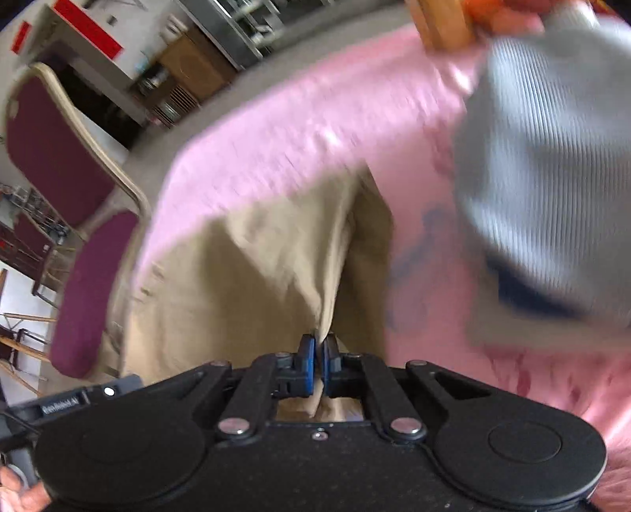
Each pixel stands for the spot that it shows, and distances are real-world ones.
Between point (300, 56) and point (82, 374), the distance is 200.8 cm.
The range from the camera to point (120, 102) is 239.5 cm.
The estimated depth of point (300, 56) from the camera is 154.3 cm.
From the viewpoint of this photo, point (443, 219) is 23.8 cm away.
